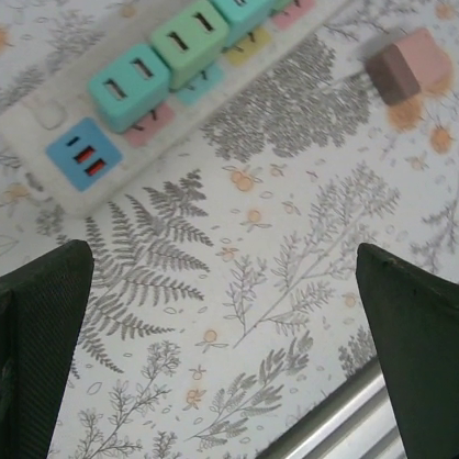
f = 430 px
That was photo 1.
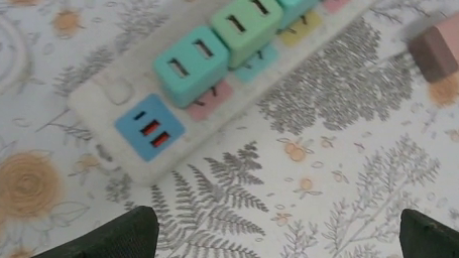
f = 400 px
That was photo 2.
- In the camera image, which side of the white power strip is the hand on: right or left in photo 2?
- Right
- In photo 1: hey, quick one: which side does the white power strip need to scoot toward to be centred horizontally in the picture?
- Right
